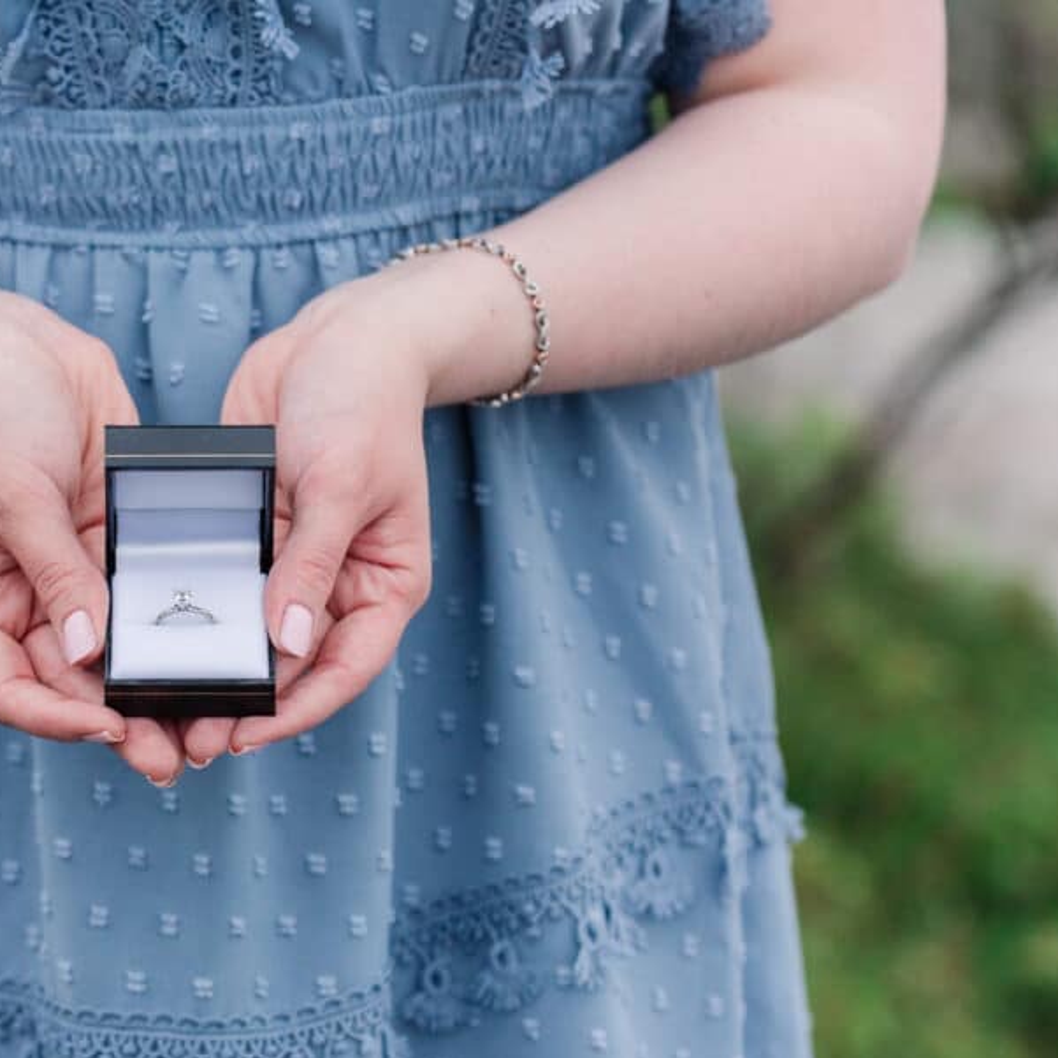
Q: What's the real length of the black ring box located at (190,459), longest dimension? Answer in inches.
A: Roughly 3.5 inches at its longest.
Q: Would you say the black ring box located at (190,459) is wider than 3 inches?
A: no
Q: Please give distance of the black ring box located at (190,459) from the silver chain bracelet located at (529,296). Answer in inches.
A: ~5.7 inches
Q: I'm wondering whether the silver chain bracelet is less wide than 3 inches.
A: yes
